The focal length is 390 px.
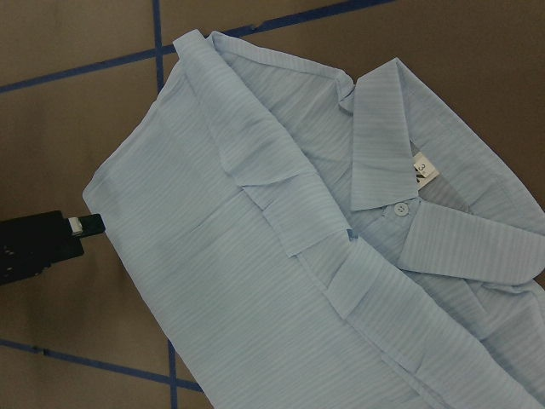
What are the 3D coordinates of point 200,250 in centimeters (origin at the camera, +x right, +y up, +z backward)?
(-8.2, -5.3, -44.3)

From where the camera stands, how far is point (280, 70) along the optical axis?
39.3 cm

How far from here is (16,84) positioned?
56.3 cm

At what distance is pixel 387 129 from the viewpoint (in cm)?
35.1

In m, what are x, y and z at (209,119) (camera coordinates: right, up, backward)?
(-0.069, 0.090, -0.426)

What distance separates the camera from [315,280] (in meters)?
0.387

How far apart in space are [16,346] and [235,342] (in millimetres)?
397

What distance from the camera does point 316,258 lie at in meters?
0.381

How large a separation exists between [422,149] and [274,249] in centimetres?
17.2

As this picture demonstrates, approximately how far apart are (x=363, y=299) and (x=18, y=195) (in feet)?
1.687

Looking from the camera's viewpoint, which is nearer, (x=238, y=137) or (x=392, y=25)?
(x=392, y=25)

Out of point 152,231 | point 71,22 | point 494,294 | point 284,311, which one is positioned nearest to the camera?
point 494,294

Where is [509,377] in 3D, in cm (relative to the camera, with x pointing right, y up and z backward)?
(18.7, -13.9, -31.1)

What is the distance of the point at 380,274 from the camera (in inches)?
13.86

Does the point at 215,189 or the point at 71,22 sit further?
the point at 71,22

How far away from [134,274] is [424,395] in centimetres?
34.3

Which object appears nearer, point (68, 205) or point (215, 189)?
point (215, 189)

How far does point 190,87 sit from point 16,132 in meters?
0.314

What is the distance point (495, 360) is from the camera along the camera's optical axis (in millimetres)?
326

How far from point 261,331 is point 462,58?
1.043ft

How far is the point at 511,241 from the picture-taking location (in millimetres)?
313

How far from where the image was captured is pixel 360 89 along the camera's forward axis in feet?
1.172

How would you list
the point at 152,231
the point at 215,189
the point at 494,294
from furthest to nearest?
the point at 152,231
the point at 215,189
the point at 494,294
